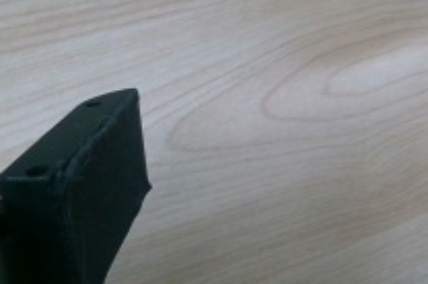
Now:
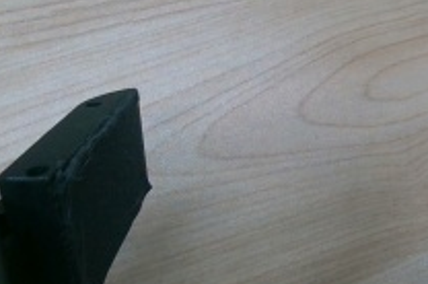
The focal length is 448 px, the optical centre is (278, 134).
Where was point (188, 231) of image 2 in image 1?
[156, 216]
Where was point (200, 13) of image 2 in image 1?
[173, 18]
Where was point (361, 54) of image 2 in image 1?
[322, 53]
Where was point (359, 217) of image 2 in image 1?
[315, 203]
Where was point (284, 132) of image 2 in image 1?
[248, 126]
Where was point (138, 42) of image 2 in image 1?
[115, 45]
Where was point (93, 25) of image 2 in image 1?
[74, 31]
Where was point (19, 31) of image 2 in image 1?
[6, 37]
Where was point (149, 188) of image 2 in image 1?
on the gripper
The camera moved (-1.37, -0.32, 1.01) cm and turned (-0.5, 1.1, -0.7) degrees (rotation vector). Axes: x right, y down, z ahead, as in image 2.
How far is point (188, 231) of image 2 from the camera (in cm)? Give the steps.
In image 1: (156, 216)
Lens distortion: small
Without the rotation = (156, 216) rotated by (0.5, -1.1, 0.7) degrees = (146, 211)
Shift in x = 146 - 188 = -42 px
Pixels from centre = 146 - 278 = -132 px
Depth = (focal length * move right - pixels from centre * move ahead) / shift = (448 * (-1.37) - (-132) * 1.01) / (-42) = (-613.76 - (-133.32)) / (-42) = -480.44 / (-42) = 11.4 cm
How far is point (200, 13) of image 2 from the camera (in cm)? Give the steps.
In image 1: (173, 18)
Lens distortion: small
Without the rotation = (173, 18) rotated by (0.5, -1.1, 0.7) degrees = (165, 12)
Shift in x = 165 - 200 = -35 px
Pixels from centre = 165 - 278 = -113 px
Depth = (focal length * move right - pixels from centre * move ahead) / shift = (448 * (-1.37) - (-113) * 1.01) / (-35) = (-613.76 - (-114.13)) / (-35) = -499.63 / (-35) = 14.3 cm
